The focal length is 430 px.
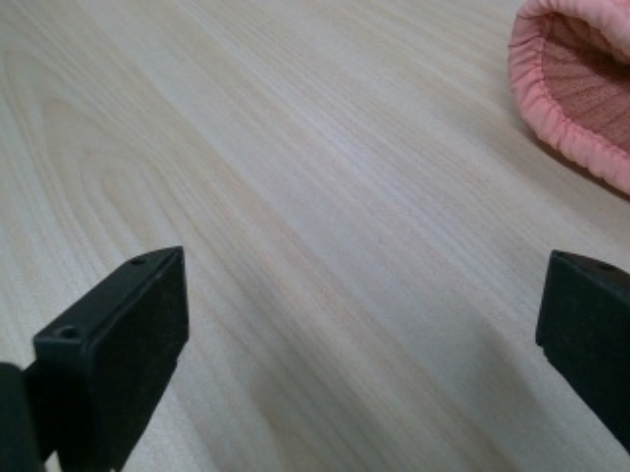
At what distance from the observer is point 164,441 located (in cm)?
11.4

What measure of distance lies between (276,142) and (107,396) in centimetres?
10.9

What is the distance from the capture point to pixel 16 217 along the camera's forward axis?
0.152 metres

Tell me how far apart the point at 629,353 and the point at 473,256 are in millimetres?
64

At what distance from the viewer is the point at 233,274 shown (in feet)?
0.437

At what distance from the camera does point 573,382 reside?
0.249 ft

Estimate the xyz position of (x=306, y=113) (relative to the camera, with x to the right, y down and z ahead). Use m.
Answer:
(-0.003, -0.045, 0.158)

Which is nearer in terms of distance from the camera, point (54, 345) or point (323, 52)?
point (54, 345)

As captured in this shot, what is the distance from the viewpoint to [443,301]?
122 millimetres

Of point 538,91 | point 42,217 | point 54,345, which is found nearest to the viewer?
point 54,345

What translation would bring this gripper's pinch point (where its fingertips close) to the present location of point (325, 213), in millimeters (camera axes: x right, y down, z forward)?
(-7, -14, 26)

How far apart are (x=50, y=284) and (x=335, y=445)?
0.337ft

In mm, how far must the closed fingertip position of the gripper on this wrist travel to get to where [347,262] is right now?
18

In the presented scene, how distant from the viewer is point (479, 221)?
13.1 centimetres

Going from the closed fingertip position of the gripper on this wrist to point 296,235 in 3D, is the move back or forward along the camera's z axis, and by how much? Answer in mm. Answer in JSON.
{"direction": "forward", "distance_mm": 24}

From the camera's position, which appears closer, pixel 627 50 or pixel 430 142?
pixel 627 50

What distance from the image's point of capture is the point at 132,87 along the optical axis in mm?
174

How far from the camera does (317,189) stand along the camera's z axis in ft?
0.469

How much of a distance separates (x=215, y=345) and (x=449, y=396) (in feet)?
0.216

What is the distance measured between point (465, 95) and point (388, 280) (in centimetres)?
7.6

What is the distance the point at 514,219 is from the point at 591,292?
6.3 centimetres

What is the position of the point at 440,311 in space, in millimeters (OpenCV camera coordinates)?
(35, 21, 121)

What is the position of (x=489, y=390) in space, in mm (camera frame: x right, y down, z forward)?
(45, 40, 110)

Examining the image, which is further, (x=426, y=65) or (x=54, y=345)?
(x=426, y=65)

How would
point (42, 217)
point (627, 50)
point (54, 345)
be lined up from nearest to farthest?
point (54, 345) → point (627, 50) → point (42, 217)

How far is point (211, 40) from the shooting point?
181 millimetres

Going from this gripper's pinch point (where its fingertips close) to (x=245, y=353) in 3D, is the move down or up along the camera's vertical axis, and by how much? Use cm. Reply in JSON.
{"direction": "down", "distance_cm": 2.7}
